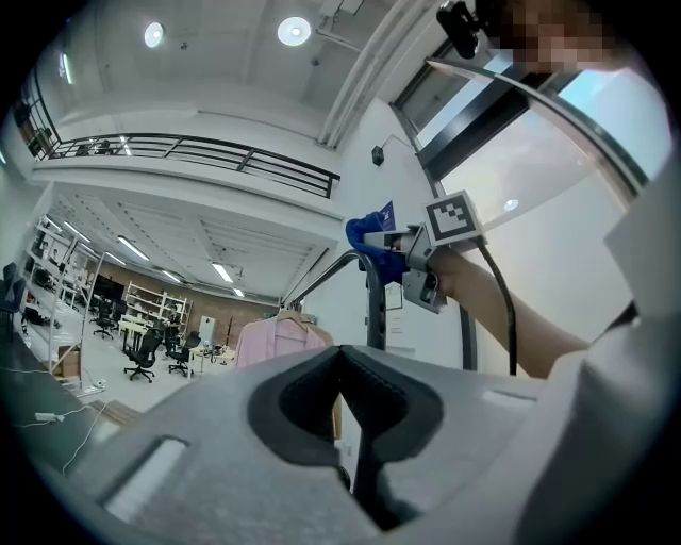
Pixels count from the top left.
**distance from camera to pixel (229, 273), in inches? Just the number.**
113.1

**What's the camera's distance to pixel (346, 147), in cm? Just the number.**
262.0

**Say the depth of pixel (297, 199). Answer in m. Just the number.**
1.665

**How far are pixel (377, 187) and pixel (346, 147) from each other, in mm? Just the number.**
2221

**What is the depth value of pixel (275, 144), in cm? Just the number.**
223.3

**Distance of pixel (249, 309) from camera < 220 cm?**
No

